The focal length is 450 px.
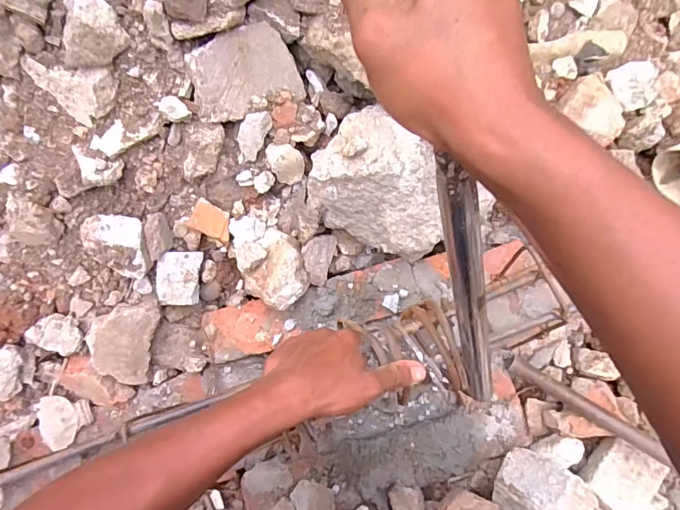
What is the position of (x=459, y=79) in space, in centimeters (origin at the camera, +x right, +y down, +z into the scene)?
(5.2, -7.6, 20.0)

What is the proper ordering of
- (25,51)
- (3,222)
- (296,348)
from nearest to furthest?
(296,348) < (25,51) < (3,222)

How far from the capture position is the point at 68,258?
23.72 inches

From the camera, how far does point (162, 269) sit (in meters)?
0.609

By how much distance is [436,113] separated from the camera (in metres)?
0.210

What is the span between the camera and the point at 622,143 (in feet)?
2.286

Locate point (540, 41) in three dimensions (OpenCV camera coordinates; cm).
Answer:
(28.3, -30.4, 65.9)

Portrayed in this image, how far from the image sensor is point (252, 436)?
0.355 meters

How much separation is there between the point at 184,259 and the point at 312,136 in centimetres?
24.3

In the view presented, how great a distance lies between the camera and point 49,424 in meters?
0.617

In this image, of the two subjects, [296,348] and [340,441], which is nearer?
[296,348]

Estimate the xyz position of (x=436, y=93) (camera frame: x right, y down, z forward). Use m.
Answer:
(0.043, -0.072, 0.205)

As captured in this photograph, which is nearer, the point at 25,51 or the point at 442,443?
the point at 25,51

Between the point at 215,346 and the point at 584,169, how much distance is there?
0.557m

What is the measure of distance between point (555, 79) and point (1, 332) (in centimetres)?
84.9

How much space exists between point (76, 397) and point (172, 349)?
0.542ft

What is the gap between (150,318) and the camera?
591 mm

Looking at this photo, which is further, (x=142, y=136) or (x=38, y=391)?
(x=38, y=391)

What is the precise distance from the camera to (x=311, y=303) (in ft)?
2.149

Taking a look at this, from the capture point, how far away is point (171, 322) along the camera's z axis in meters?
0.636

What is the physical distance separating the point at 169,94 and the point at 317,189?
8.76 inches

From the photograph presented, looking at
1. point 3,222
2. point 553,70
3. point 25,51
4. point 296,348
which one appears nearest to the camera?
point 296,348

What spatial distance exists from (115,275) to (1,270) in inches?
5.96
